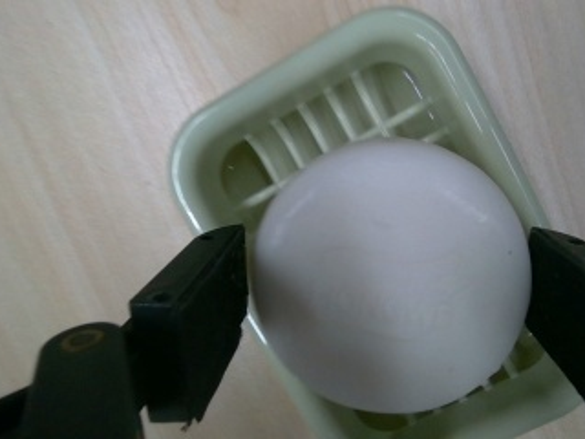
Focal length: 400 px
[request] Please check if the rounded white soap's width goes beyond 4 inches. Answer yes or no.
[reply] no
[request] Depth reading at the rounded white soap? Round it.
[reply] About 3 inches.
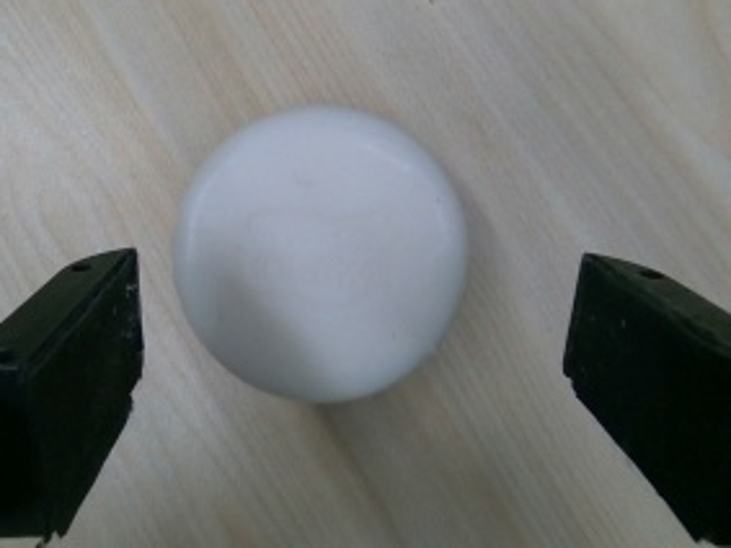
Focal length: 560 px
[request] Please check if the white soap's width goes beyond 1 inch. Answer yes or no.
[reply] yes
[request] Depth reading at the white soap? Round it.
[reply] About 5 inches.
